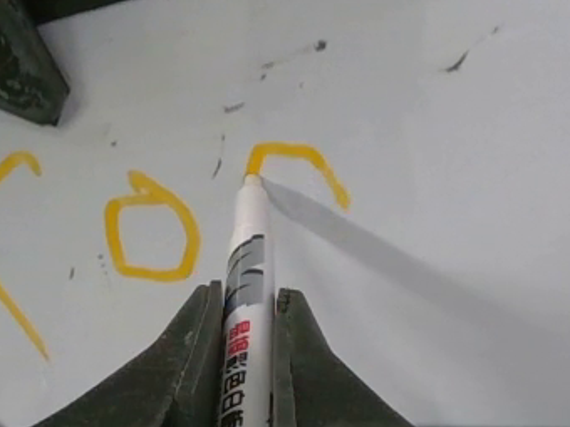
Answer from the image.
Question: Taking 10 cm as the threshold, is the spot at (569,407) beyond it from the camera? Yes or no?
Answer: Yes.

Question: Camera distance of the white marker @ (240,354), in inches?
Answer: 4.8 in.

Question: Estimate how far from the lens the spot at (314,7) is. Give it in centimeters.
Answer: 16.6 cm.

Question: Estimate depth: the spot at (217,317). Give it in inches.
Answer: 5.0 in.

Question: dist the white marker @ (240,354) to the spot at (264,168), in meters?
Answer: 0.074 m.

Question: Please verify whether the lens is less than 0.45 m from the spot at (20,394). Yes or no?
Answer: Yes.

